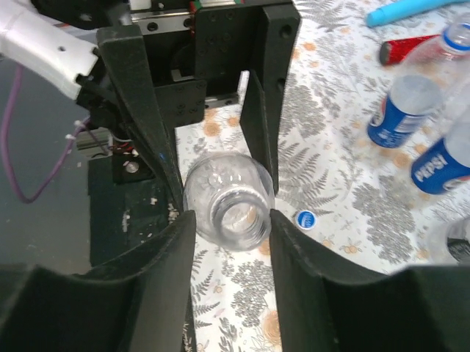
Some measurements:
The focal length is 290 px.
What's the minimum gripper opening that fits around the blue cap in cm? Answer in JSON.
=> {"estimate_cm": 2.9}
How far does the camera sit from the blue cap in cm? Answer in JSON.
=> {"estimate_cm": 40.5}
